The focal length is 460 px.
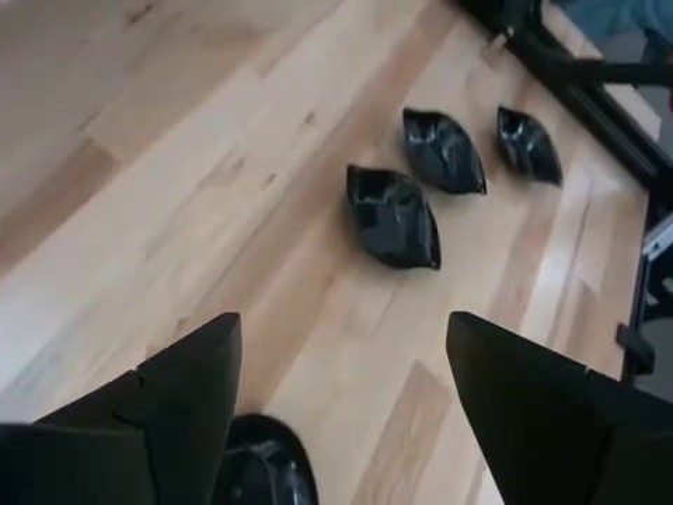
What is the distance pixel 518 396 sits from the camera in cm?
8.0

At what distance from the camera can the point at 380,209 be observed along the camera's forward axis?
0.372 meters

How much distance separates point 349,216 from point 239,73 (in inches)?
6.02

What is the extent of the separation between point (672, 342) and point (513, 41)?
7.446ft

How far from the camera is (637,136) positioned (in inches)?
25.70

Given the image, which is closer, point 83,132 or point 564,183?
point 83,132

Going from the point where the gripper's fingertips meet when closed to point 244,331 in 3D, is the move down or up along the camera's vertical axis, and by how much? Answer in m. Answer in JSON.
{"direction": "down", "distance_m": 0.034}

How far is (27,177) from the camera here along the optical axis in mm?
271

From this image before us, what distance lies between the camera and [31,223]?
0.264 m

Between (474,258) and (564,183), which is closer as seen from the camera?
(474,258)

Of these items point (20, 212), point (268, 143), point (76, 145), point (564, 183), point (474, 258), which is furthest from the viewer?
point (564, 183)

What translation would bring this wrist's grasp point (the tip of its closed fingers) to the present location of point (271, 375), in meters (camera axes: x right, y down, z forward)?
(-0.048, 0.064, 0.199)

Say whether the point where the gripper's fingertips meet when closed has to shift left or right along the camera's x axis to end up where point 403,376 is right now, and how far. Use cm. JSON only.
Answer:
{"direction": "right", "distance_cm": 5.0}

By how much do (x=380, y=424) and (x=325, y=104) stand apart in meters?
0.278

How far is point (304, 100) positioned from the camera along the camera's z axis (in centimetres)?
40.6

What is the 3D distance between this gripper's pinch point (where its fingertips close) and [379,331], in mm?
260

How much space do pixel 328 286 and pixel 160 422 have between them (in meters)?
0.296

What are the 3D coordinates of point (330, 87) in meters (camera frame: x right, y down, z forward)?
(-0.007, -0.154, 0.426)

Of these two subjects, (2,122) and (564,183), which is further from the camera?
(564,183)

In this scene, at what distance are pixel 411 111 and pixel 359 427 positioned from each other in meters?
0.284

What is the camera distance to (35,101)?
0.289 metres

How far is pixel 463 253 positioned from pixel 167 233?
10.73 inches

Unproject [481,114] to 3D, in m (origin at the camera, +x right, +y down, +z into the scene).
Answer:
(0.164, -0.157, 0.529)

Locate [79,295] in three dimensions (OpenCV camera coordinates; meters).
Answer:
(-0.156, 0.026, 0.264)

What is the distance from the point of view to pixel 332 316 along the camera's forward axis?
34.8cm

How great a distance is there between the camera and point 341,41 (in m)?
0.454

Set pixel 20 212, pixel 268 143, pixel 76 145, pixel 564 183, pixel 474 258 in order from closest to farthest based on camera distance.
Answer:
pixel 20 212
pixel 76 145
pixel 268 143
pixel 474 258
pixel 564 183
